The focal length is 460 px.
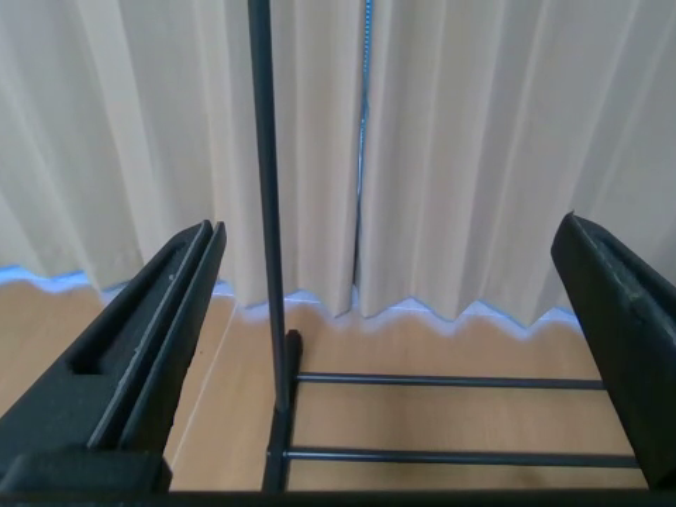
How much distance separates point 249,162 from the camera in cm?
85.0

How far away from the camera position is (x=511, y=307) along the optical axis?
1014 mm

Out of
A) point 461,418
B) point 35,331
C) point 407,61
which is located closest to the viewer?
point 407,61

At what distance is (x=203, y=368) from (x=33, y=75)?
622 mm

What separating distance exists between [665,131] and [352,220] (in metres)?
0.567

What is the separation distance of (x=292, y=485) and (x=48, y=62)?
2.765 feet

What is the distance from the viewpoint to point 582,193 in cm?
81.9

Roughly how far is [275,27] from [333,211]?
34.2 cm

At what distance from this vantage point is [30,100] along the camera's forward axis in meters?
0.842

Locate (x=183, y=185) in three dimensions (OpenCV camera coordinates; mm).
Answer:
(-310, -138, 928)

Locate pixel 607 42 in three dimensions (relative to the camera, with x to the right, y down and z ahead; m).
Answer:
(0.406, -0.317, 0.667)

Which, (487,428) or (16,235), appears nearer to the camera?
(487,428)

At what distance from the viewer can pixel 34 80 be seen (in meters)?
0.823

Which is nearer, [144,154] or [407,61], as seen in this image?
[407,61]

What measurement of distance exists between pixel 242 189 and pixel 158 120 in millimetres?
191

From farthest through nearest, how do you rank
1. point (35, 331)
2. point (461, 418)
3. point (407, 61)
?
point (35, 331) > point (461, 418) > point (407, 61)

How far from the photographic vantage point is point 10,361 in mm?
961

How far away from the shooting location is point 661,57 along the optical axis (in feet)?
2.275

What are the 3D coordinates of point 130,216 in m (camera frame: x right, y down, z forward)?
(-0.461, -0.084, 1.027)

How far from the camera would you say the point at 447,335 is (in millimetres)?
1030

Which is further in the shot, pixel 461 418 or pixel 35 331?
pixel 35 331

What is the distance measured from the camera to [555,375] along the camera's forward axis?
948 mm

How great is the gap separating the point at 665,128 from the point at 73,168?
1.102 metres
